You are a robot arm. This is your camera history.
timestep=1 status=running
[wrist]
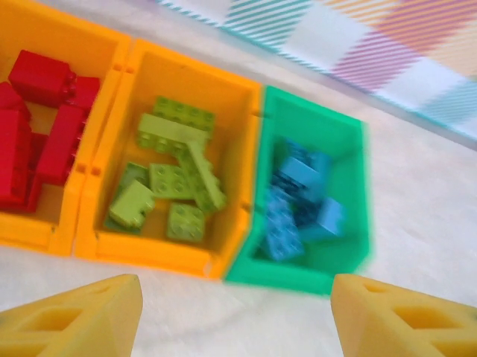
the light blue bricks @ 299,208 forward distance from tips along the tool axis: 0.199 metres
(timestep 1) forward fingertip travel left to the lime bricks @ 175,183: 0.175 metres
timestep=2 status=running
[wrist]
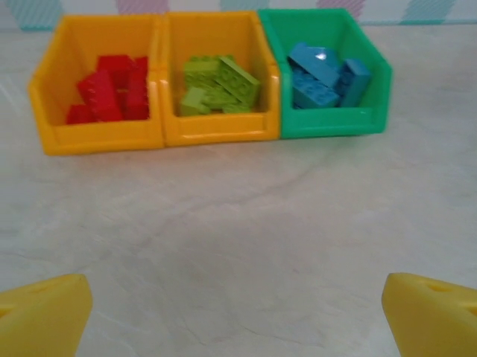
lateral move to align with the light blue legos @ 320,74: right 0.100 metres
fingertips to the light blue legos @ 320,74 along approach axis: 0.289 metres
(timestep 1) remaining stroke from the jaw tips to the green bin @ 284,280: 0.131 metres
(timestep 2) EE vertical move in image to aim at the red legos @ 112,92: up
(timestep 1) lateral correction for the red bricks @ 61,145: left
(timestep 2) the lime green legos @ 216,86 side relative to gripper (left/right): left
